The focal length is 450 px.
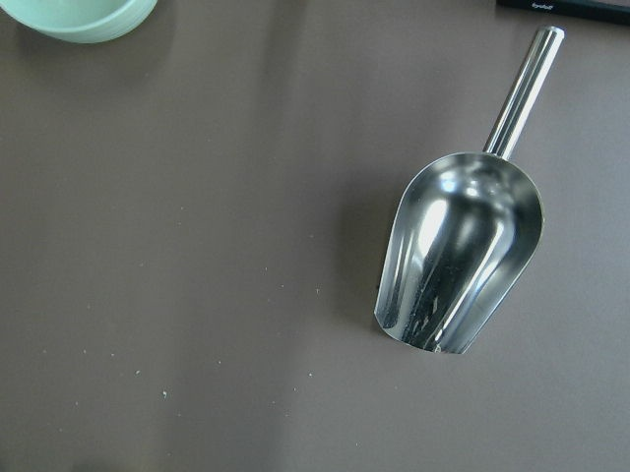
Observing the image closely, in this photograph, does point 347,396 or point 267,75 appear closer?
point 347,396

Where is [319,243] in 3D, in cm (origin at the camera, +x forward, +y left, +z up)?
(35.1, -0.2, -0.7)

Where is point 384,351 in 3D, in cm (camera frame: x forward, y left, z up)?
(34.2, -5.1, -8.8)

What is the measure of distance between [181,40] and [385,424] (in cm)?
34.2

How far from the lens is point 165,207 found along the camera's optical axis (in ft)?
1.182

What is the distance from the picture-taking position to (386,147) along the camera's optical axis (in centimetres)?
35.5

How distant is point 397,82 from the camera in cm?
35.9

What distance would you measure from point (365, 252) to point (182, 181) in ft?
0.508

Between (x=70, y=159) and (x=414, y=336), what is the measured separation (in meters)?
0.305

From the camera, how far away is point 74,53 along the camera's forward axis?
376mm

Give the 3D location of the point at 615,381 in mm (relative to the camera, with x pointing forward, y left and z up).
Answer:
(330, -218, -107)

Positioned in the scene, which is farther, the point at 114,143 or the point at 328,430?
the point at 114,143

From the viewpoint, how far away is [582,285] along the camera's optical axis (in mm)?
338

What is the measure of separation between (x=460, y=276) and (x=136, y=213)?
0.252 meters

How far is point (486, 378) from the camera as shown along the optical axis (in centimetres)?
33.6

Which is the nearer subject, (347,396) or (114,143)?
(347,396)

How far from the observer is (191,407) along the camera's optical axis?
34.6 centimetres

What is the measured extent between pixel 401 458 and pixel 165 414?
180 mm

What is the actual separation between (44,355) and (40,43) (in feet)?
0.840

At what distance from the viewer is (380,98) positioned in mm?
358

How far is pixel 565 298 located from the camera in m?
0.337
